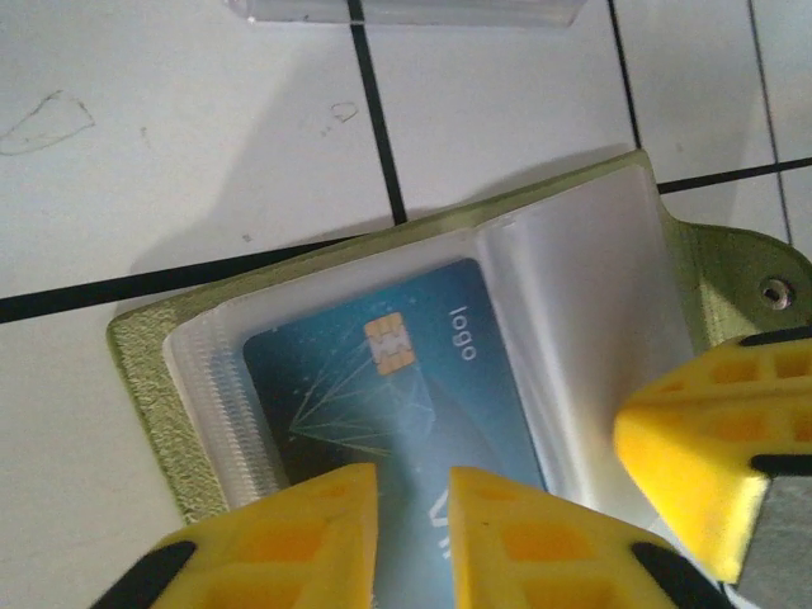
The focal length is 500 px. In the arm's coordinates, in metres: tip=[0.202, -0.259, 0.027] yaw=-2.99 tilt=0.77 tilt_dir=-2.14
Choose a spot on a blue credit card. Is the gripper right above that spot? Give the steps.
Blue credit card: pixel (381, 381)
Spot straight below the gripper: (393, 482)
Gap right in the picture ≈ -0.003 m
Gap up in the picture ≈ 0.020 m
Picture right, in the arm's axes = (cos(yaw), sin(yaw)) = (cos(-2.99), sin(-2.99)) = (-0.989, -0.151)
Picture up, in the arm's axes = (-sin(yaw), cos(yaw)) = (0.151, -0.989)
Move = gap right × picture right + gap up × picture up = -0.003 × (-0.989, -0.151) + 0.020 × (0.151, -0.989) = (0.006, -0.019) m
New position = tip + move = (0.202, -0.259) + (0.006, -0.019) = (0.208, -0.278) m
Length of the move = √(0.006² + (-0.019)²) = 0.01992 m
Lined up (within 0.02 m)? 0.01992 < 0.02, so yes
